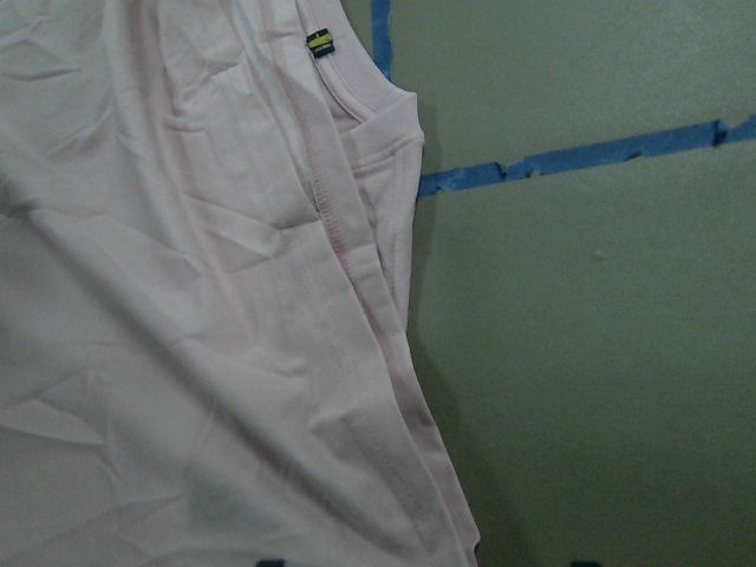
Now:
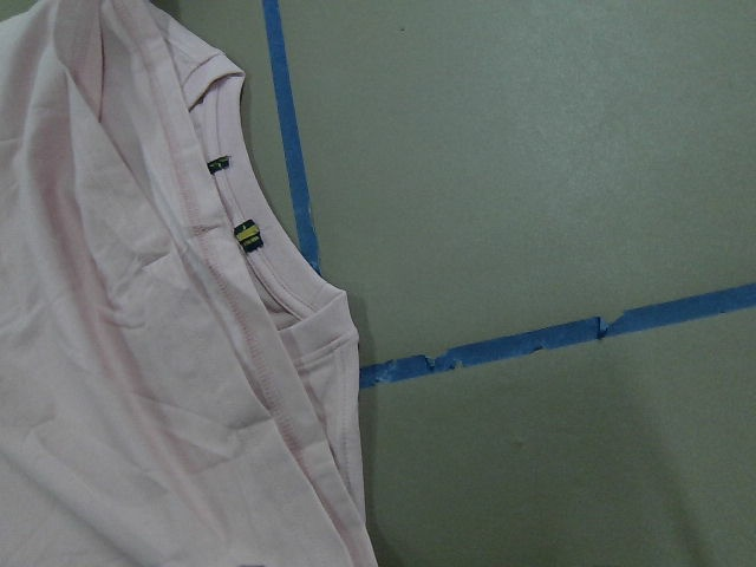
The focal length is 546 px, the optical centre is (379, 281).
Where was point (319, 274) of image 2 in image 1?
[390, 81]
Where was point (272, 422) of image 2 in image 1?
[319, 223]
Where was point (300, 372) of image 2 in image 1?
[356, 174]
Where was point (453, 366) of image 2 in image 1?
[528, 174]
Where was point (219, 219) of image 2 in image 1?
[292, 27]
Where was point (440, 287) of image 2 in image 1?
[524, 92]
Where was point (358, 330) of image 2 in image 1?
[425, 134]
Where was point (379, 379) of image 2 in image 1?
[442, 187]
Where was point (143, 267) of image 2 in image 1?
[211, 76]
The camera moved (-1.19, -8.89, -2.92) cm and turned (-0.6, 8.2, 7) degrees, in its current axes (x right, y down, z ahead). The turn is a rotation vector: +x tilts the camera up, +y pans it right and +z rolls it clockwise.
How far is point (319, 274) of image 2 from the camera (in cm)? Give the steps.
In image 1: (390, 81)
Lens distortion: small
Without the rotation = (390, 81) rotated by (0.6, -8.2, -7) degrees = (286, 77)
Shift in y = 77 - 274 = -197 px
Pixels from centre = 77 - 281 = -204 px
Depth = (focal length * move down - pixels from centre * move ahead) / shift = (546 * (-8.89) - (-204) * (-2.92)) / (-197) = (-4853.94 - 595.68) / (-197) = -5449.62 / (-197) = 27.7 cm
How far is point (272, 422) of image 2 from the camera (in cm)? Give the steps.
In image 1: (319, 223)
Lens distortion: small
Without the rotation = (319, 223) rotated by (0.6, -8.2, -7) degrees = (231, 228)
Shift in y = 228 - 422 = -194 px
Pixels from centre = 228 - 281 = -53 px
Depth = (focal length * move down - pixels from centre * move ahead) / shift = (546 * (-8.89) - (-53) * (-2.92)) / (-194) = (-4853.94 - 154.76) / (-194) = -5008.7 / (-194) = 25.8 cm
